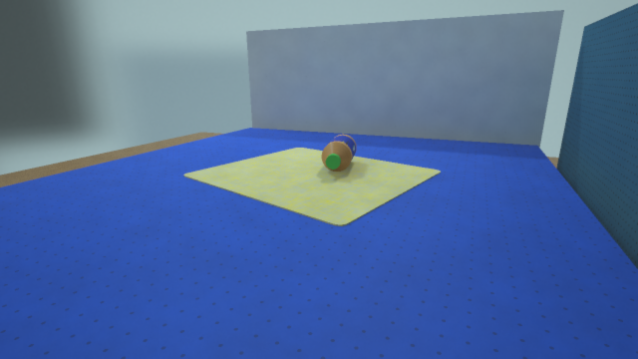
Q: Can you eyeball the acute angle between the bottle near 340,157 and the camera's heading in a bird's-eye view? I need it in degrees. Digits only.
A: 12
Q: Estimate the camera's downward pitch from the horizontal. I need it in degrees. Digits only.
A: 17
